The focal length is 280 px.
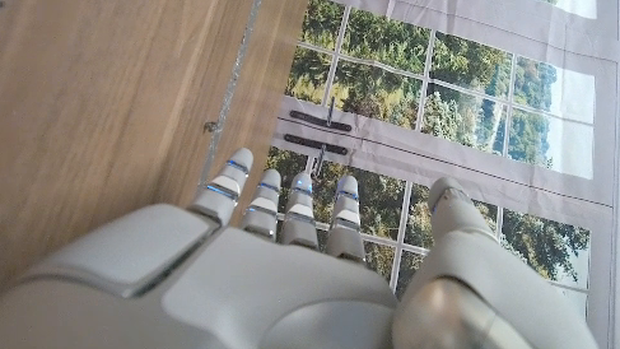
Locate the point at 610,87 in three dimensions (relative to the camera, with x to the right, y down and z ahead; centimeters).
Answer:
(70.3, -18.9, 57.4)

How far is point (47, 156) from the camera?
0.411 feet

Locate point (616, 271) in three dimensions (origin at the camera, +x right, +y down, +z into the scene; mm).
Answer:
(633, 186, 501)

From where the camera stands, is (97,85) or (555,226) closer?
(97,85)

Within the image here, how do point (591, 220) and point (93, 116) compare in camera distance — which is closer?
point (93, 116)

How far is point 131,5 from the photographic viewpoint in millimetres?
148

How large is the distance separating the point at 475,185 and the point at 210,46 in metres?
0.531

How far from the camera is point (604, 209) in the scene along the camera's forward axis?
524 mm

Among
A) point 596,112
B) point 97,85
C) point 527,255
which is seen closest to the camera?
point 97,85

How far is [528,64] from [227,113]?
681 millimetres

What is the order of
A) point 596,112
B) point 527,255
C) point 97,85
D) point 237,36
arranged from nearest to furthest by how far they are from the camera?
point 97,85, point 237,36, point 527,255, point 596,112

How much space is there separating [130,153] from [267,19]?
10.21 inches

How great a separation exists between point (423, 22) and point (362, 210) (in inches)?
16.66

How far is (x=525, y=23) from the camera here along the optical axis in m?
0.612

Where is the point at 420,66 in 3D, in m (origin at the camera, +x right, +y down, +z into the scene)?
(0.244, -0.218, 0.595)

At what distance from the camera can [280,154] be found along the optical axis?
0.558m

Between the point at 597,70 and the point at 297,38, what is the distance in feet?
2.301

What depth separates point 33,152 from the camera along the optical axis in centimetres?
12.0

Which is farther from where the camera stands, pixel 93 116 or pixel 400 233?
pixel 400 233

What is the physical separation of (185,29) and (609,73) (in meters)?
0.885

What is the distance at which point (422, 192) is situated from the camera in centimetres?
53.8

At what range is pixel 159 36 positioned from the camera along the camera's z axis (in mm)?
173

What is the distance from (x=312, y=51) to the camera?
23.77 inches
